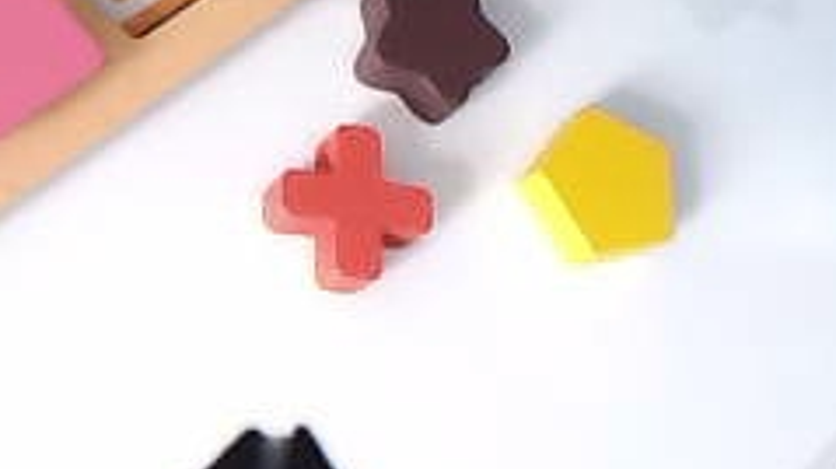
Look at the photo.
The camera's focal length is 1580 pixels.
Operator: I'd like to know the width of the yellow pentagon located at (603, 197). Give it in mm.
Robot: My estimate is 31mm.
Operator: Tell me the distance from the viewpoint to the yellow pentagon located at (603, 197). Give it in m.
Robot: The depth is 0.319m.
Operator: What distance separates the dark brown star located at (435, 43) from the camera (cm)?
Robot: 30.9cm from the camera.
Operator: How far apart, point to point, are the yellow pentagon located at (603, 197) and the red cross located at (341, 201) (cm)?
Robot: The distance is about 5.7cm.
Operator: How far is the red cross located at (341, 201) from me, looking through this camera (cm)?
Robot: The depth is 29.6cm.
